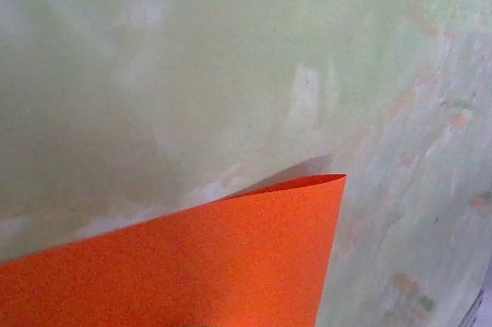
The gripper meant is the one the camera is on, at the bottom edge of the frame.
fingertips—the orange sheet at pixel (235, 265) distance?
I'd put it at 1.6 centimeters.
